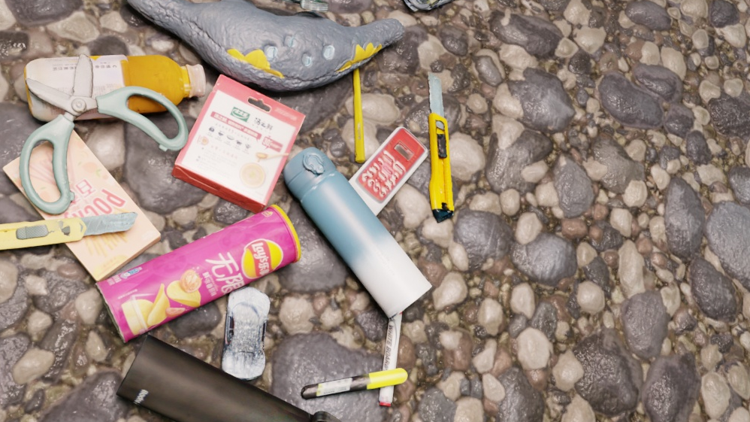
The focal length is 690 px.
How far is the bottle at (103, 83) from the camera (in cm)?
77.3
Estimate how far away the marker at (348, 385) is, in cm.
79.1
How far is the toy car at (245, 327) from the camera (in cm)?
76.8
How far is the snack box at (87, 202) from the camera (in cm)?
74.9
